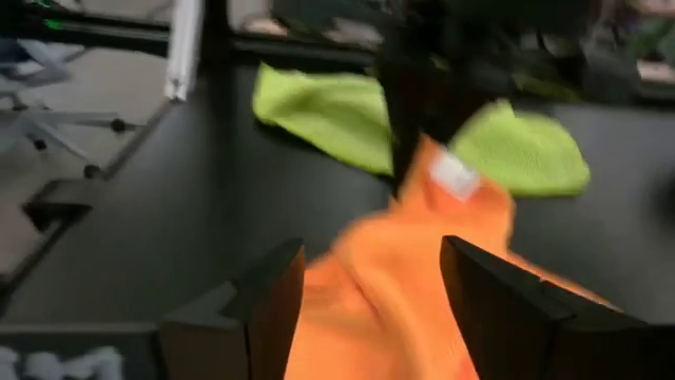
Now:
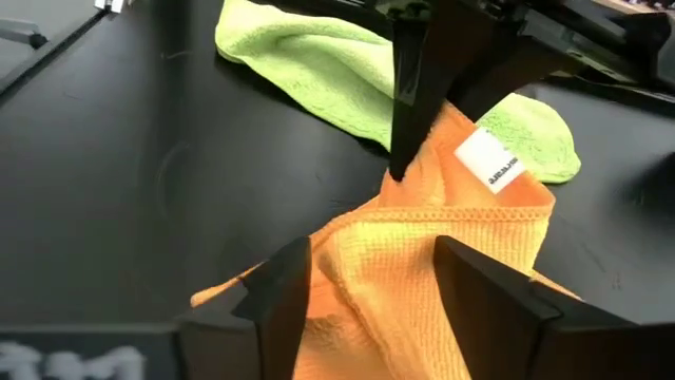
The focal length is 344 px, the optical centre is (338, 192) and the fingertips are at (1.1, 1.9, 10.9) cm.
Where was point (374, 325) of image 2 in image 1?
[382, 307]
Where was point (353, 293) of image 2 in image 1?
[364, 283]
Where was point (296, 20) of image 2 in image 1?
[316, 84]
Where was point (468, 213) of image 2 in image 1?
[447, 217]
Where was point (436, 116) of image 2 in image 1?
[415, 146]
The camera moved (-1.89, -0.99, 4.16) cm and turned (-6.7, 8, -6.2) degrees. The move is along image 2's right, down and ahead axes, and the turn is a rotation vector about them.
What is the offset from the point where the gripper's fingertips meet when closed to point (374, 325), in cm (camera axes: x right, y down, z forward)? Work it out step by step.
In image 1: (382, 307)
Lens distortion: small
Corrected for the turn = (382, 307) rotated by (6.7, -8, 6.2) degrees = (323, 265)
Shift in y = 265 - 325 = -60 px
Pixels from centre = 265 - 192 = 73 px
Depth = (focal length · move down - pixels from centre · move ahead) / shift = (344 · (-0.99) - 73 · 4.16) / (-60) = (-340.56 - 303.68) / (-60) = -644.24 / (-60) = 10.7 cm
Right of the camera = (x - centre x) · depth / focal length = (374 - 338) · 10.7 / 344 = 1.1 cm
Down from the camera = (y - centre y) · depth / focal length = (325 - 192) · 10.7 / 344 = 4.1 cm
Offset = (right, down, depth) - fingertips = (1.1, 4.1, 10.7) - (1.1, 1.9, 10.9) = (0.0, 2.2, -0.2) cm
Would closing now pinch that exact spot? no
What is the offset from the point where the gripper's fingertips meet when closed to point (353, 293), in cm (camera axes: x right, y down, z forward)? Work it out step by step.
In image 1: (364, 283)
Lens distortion: small
Corrected for the turn = (364, 283) rotated by (6.7, -8, 6.2) degrees = (308, 241)
Shift in y = 241 - 293 = -52 px
Pixels from centre = 241 - 192 = 49 px
Depth = (focal length · move down - pixels from centre · move ahead) / shift = (344 · (-0.99) - 49 · 4.16) / (-52) = (-340.56 - 203.84) / (-52) = -544.4 / (-52) = 10.5 cm
Right of the camera = (x - centre x) · depth / focal length = (353 - 338) · 10.5 / 344 = 0.5 cm
Down from the camera = (y - centre y) · depth / focal length = (293 - 192) · 10.5 / 344 = 3.1 cm
Offset = (right, down, depth) - fingertips = (0.5, 3.1, 10.5) - (1.1, 1.9, 10.9) = (-0.6, 1.2, -0.4) cm
Would closing now pinch that exact spot? maybe
